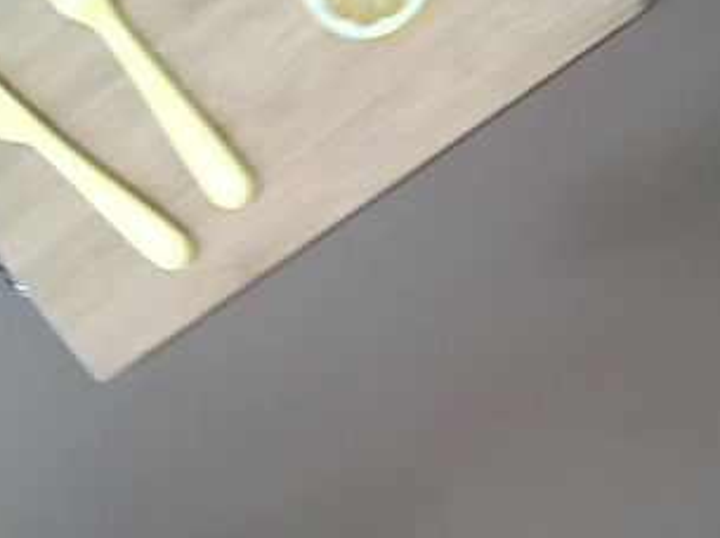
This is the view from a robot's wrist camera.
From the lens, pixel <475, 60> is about 0.389 m away.
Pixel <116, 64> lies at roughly 0.430 m from the camera.
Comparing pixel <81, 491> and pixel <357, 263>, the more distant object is pixel <81, 491>.
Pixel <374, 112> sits 0.407 m from the camera.
